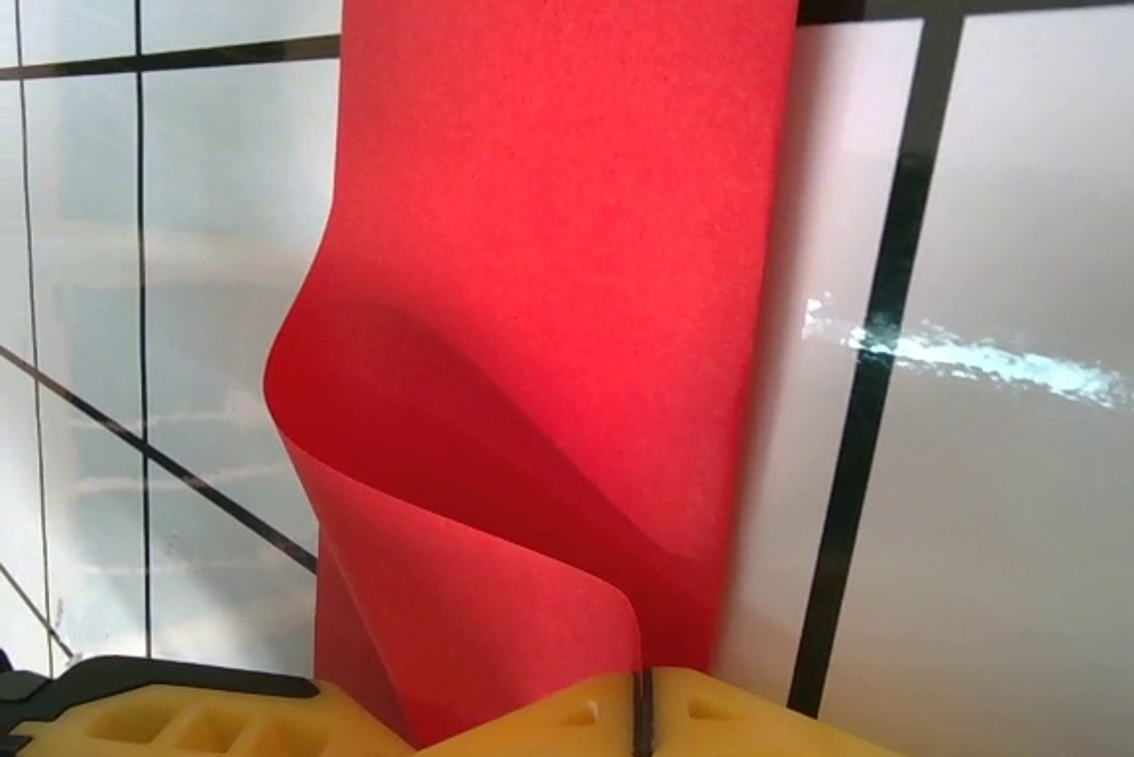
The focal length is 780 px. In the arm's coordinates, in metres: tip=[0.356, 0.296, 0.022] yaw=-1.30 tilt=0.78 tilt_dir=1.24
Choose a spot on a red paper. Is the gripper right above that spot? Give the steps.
Red paper: pixel (508, 370)
Spot straight below the gripper: (693, 688)
Error right in the image ≈ -0.031 m
Error up in the image ≈ 0.042 m
Image right, in the arm's axes = (cos(yaw), sin(yaw)) = (cos(-1.30), sin(-1.30)) = (0.267, -0.964)
Image up, in the arm's axes = (-sin(yaw), cos(yaw)) = (0.964, 0.267)
Move = error right × image right + error up × image up = -0.031 × (0.267, -0.964) + 0.042 × (0.964, 0.267) = (0.032, 0.041) m
Goal = tip + move = (0.356, 0.296) + (0.032, 0.041) = (0.388, 0.337) m
Length of the move = √(0.032² + 0.041²) = 0.052 m
Lined up (within 0.02 m)? 0.052 ≥ 0.02, so no
